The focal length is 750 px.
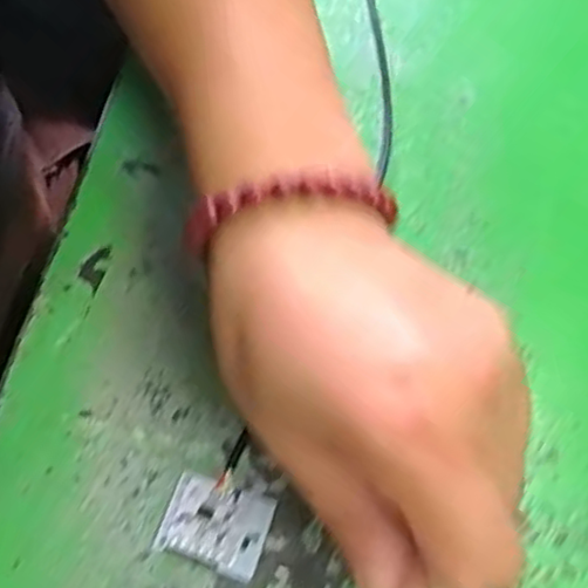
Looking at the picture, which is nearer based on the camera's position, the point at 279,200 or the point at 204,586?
the point at 279,200

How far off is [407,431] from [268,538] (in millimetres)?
89

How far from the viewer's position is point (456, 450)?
17.0cm

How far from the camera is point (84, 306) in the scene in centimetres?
26.9

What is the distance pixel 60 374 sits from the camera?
0.846 feet

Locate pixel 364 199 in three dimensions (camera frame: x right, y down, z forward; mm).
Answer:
(20, -27, 217)

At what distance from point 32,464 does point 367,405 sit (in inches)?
4.93

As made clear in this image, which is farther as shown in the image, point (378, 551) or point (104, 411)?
point (104, 411)

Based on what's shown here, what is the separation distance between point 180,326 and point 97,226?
52 millimetres

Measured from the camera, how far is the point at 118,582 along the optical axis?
0.760ft

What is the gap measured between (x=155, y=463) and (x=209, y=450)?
0.018m

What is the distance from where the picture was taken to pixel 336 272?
19.8 centimetres

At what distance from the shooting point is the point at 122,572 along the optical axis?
0.764 ft

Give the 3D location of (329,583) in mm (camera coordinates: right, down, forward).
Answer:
(11, 90, 235)

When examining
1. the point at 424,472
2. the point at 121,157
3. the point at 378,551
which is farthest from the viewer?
the point at 121,157

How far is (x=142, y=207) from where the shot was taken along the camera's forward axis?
0.945 feet

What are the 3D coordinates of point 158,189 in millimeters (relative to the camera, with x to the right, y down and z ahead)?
(-53, -41, 292)

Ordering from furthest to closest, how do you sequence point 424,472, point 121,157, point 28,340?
point 121,157
point 28,340
point 424,472

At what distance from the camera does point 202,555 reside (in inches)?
9.22

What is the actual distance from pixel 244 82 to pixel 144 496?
133 mm

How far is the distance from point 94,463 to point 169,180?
0.367ft

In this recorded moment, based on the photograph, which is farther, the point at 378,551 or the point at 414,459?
the point at 378,551

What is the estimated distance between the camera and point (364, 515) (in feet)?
0.626
